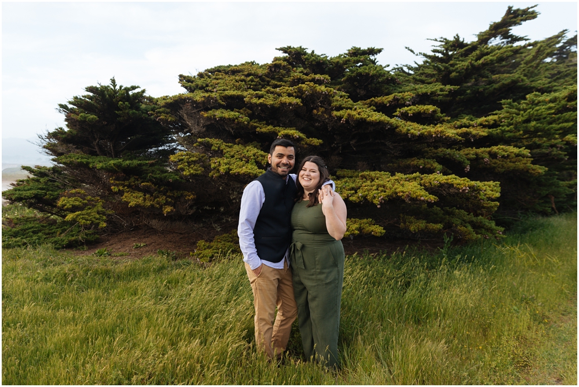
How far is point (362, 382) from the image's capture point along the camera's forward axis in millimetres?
2822

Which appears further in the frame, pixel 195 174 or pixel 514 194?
pixel 514 194

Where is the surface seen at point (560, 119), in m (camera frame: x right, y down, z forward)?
(6.07, -1.66, 7.04)

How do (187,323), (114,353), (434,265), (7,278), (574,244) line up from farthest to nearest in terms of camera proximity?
(574,244) → (434,265) → (7,278) → (187,323) → (114,353)

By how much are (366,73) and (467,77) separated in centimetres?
367

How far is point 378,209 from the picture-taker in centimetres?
642

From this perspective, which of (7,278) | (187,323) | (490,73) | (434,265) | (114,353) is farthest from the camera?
(490,73)

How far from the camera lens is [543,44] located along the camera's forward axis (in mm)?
9688

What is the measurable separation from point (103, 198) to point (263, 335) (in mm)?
5779

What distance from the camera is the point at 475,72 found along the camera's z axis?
8.47 m

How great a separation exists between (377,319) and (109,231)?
6505mm

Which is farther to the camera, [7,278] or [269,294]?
[7,278]

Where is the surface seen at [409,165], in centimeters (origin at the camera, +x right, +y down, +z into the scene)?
(242, -57, 635)

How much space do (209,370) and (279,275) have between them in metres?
1.00

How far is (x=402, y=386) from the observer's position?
273 cm

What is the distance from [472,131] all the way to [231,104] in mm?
4972

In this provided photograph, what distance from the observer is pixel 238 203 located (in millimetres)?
6613

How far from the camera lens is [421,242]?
23.6 ft

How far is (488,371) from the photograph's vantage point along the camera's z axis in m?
3.17

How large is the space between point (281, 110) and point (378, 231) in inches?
119

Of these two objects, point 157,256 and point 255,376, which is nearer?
point 255,376

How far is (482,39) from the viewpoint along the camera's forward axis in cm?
1030

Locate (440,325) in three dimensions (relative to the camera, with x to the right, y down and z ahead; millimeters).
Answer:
(1867, 1627, 3889)
